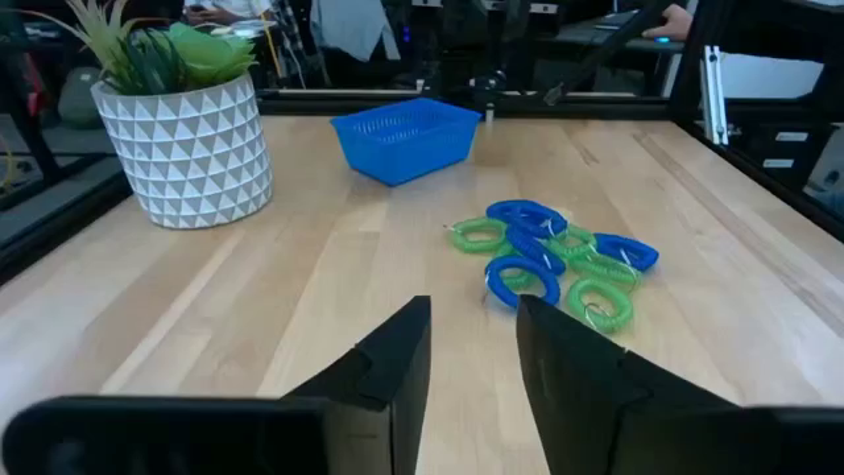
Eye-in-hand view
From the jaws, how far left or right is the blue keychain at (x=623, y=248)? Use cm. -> 16.1 cm right
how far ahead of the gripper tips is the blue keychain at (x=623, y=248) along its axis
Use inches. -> 9.8 in
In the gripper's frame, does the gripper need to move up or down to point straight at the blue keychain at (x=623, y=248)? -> down
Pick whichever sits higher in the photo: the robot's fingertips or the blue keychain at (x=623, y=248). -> the blue keychain at (x=623, y=248)
